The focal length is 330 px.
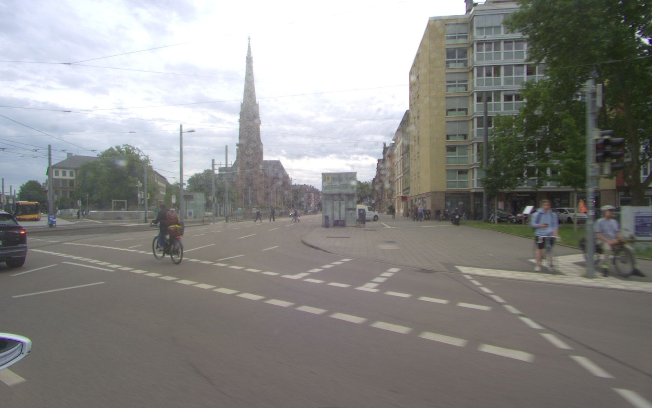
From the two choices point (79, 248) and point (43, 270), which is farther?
point (79, 248)

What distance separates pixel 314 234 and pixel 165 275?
40.5 ft

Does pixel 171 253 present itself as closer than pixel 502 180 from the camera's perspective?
Yes

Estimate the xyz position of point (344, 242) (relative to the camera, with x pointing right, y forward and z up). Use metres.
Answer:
(0.86, 15.42, -1.44)

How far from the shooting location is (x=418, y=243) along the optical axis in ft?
49.1

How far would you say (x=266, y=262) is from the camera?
32.7ft

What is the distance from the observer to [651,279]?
7634 mm

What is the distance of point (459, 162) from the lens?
127 ft

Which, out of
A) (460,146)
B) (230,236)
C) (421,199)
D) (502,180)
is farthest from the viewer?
(421,199)

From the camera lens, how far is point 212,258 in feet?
34.8

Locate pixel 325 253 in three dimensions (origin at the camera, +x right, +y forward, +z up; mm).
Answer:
(-33, 12220, -1538)

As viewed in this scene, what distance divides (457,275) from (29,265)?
36.8ft

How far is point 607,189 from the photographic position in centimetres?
3709

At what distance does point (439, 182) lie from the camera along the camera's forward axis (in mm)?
38823

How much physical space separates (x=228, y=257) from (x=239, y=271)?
2.77 meters

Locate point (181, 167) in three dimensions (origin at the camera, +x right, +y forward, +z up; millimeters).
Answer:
(-13448, 30925, 3801)

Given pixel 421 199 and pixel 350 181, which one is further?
pixel 421 199

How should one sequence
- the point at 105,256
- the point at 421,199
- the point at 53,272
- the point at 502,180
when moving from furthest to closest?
1. the point at 421,199
2. the point at 502,180
3. the point at 105,256
4. the point at 53,272

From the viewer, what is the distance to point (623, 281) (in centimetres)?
765

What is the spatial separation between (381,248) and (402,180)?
5370cm

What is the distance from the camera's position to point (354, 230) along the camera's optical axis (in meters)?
23.2

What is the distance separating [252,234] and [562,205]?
3554 centimetres

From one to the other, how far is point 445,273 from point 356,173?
735 inches
